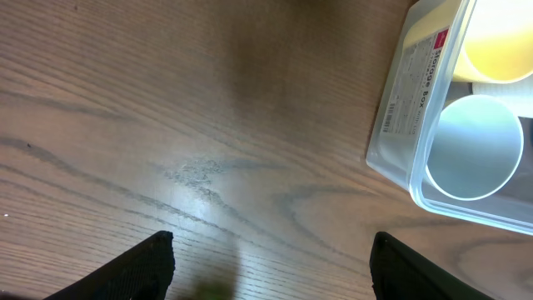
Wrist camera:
Looking at this wrist-camera photo, should the end effector go up or down to be pointed right at the printed label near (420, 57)?
[A] down [B] up
Answer: [B] up
Along the direction of approach, how far does the printed label lie ahead of the tips?
[A] 14 cm [B] 7 cm
Answer: [A] 14 cm
Estimate how far the printed label sits to the left or right of the gripper tips.
[A] right 11 cm [B] left 11 cm
Answer: [A] right 11 cm
What's the forward offset of the container near (419, 88) from the fingertips along the tool axis?
[A] 17 cm [B] 9 cm [C] 12 cm [D] 6 cm
Answer: [C] 12 cm
